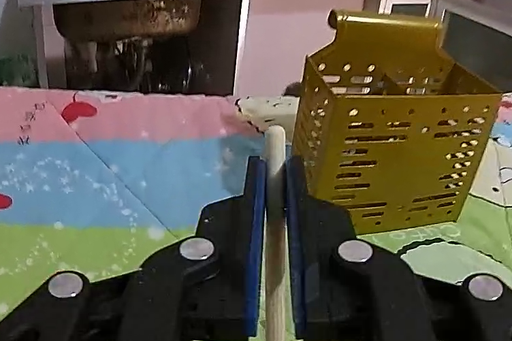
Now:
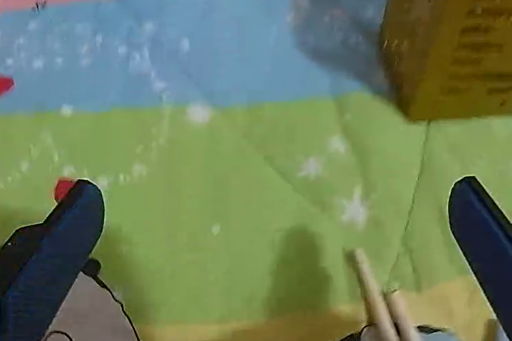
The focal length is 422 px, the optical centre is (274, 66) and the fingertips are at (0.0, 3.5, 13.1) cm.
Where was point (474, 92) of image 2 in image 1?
[353, 216]
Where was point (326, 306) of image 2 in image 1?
out of view
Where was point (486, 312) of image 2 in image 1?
out of view
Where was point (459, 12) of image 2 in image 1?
[335, 165]
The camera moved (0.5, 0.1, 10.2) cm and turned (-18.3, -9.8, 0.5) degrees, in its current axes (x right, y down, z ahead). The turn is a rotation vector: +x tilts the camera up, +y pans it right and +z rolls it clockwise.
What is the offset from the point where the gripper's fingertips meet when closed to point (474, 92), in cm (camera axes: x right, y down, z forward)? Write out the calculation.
In image 1: (353, 216)
Lens distortion: too large to triangulate
Depth by eye ~ 21.4 cm
Right of the camera ~ 11.1 cm
Down from the camera ~ 1.4 cm
From the fingertips = (right, down, depth) - fingertips = (11.1, 1.4, 21.4) - (0.0, 3.5, 13.1) = (11.1, -2.1, 8.3) cm
Between the fingers? no
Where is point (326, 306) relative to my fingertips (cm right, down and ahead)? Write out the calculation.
In image 1: out of view, so can't triangulate
Depth by eye ~ 14.8 cm
Right of the camera ~ 2.1 cm
Down from the camera ~ 9.6 cm
From the fingertips = (right, down, depth) - fingertips = (2.1, 9.6, 14.8) - (0.0, 3.5, 13.1) = (2.1, 6.1, 1.7) cm
Between the fingers? no
